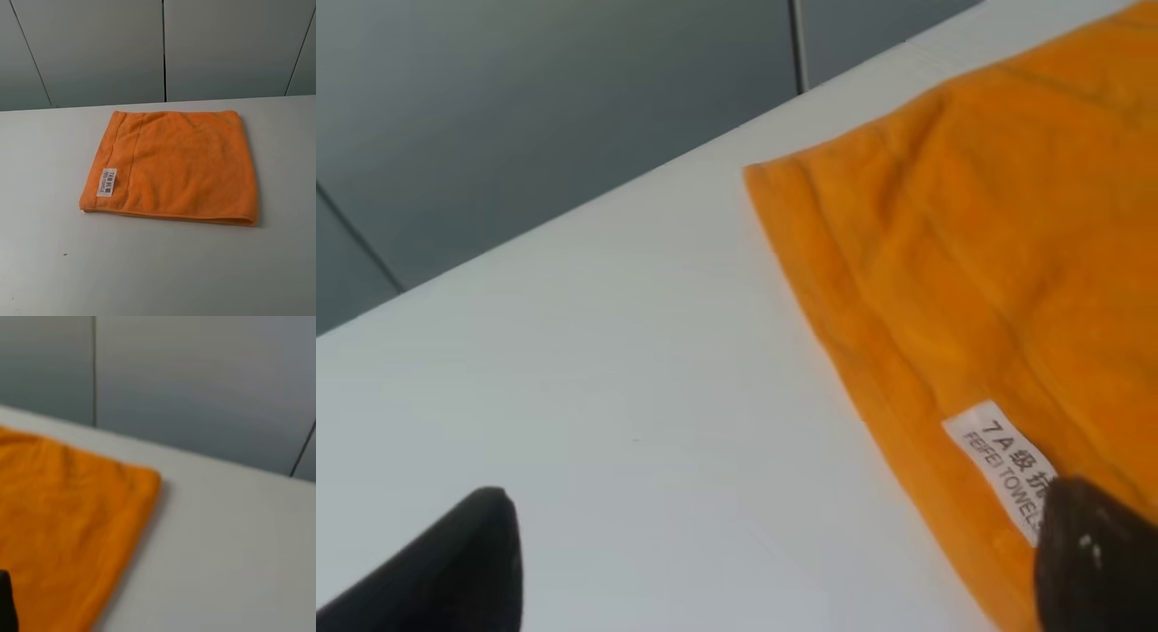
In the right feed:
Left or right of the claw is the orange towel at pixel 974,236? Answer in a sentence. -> In this image, the orange towel at pixel 974,236 sits on the gripper's right.
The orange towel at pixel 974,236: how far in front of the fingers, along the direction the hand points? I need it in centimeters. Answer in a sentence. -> Along the gripper's pointing direction, the orange towel at pixel 974,236 lies ahead of the fingertips by 34.1 centimeters.
